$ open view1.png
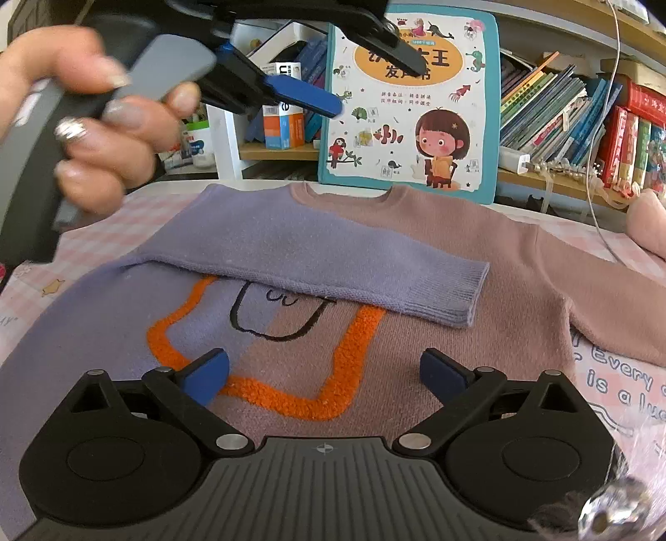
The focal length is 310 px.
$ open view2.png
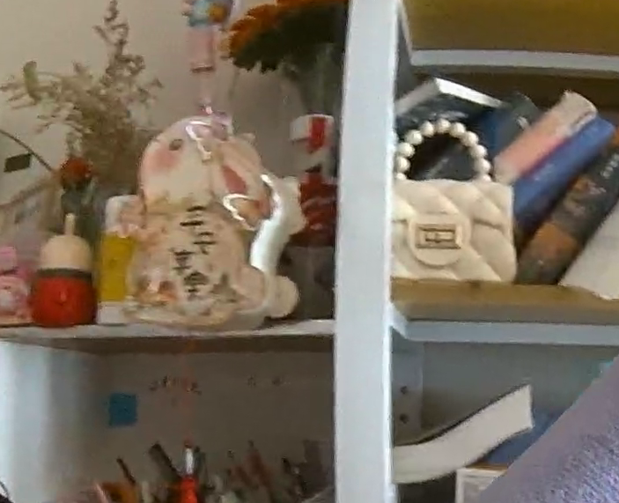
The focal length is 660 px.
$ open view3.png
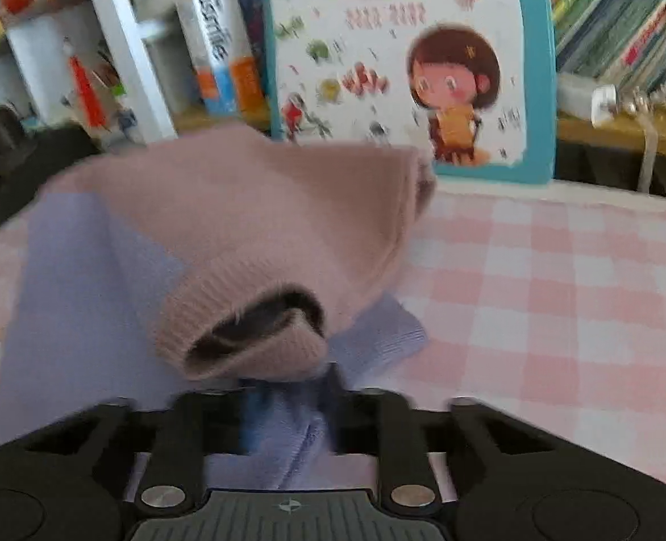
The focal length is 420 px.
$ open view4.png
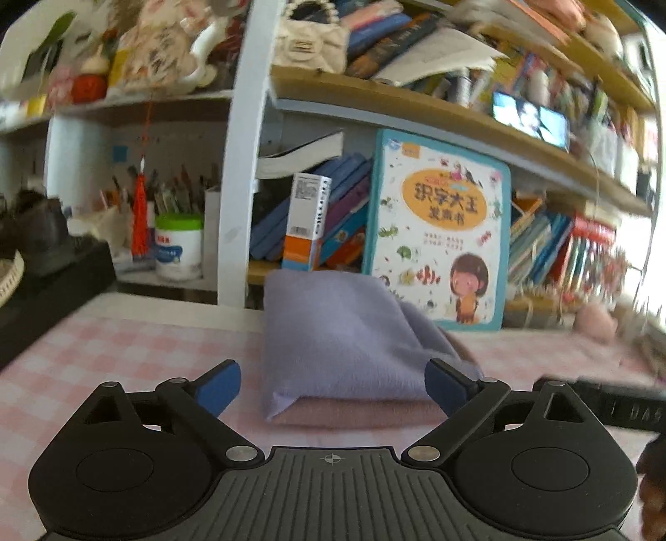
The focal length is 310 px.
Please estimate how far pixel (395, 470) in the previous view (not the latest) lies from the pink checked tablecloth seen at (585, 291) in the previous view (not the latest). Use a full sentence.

The distance from pixel (395, 470) in the previous view (not the latest) to the pink checked tablecloth seen at (585, 291) in the previous view (not the latest) is 182 mm.

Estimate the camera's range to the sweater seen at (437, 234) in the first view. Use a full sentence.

The sweater seen at (437, 234) in the first view appears at a camera distance of 267 mm.

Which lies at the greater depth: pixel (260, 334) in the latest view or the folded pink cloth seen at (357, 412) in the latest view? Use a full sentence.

Between pixel (260, 334) in the latest view and the folded pink cloth seen at (357, 412) in the latest view, the greater distance from the camera belongs to pixel (260, 334) in the latest view.

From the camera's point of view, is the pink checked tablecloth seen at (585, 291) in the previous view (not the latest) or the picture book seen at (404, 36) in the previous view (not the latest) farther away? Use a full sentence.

For the picture book seen at (404, 36) in the previous view (not the latest) versus the pink checked tablecloth seen at (585, 291) in the previous view (not the latest), the deeper object is the picture book.

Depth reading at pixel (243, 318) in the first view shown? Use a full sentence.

Along the camera's viewing axis, pixel (243, 318) in the first view shown is 194 mm out.

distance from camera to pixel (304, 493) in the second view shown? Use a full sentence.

From the lens, pixel (304, 493) in the second view shown is about 682 mm away.

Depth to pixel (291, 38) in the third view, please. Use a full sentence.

From the lens, pixel (291, 38) in the third view is about 329 mm away.

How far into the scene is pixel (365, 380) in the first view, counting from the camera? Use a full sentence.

Pixel (365, 380) in the first view has a depth from the camera of 151 mm.

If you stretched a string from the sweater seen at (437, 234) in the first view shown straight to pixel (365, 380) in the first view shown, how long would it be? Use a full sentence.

The segment joining the sweater seen at (437, 234) in the first view shown and pixel (365, 380) in the first view shown has a length of 170 mm.

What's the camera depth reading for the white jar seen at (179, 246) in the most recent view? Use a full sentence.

Relative to the camera, the white jar seen at (179, 246) in the most recent view sits at a depth of 434 mm.

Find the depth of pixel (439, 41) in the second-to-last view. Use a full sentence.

The image puts pixel (439, 41) in the second-to-last view at a depth of 278 mm.

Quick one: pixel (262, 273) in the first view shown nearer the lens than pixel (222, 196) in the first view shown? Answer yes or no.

yes

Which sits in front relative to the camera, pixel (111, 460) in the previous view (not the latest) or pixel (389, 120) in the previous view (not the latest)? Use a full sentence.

Comparing pixel (111, 460) in the previous view (not the latest) with pixel (389, 120) in the previous view (not the latest), the nearer to the camera is pixel (111, 460) in the previous view (not the latest).

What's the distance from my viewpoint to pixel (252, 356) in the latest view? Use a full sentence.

Looking through the camera, pixel (252, 356) in the latest view is about 307 mm away.

